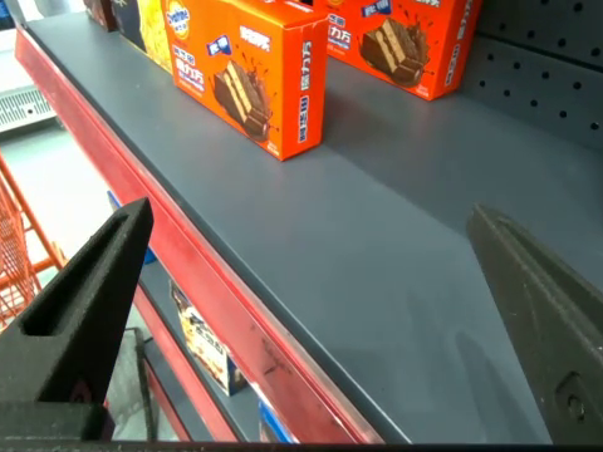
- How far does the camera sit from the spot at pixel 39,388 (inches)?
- 2.5 in
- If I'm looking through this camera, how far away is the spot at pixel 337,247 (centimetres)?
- 27.2 cm
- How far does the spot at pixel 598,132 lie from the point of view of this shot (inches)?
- 14.1 in
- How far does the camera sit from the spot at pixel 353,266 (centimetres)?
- 26.1 cm
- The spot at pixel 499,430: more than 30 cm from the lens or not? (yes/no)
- no
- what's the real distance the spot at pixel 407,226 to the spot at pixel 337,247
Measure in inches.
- 2.1 in
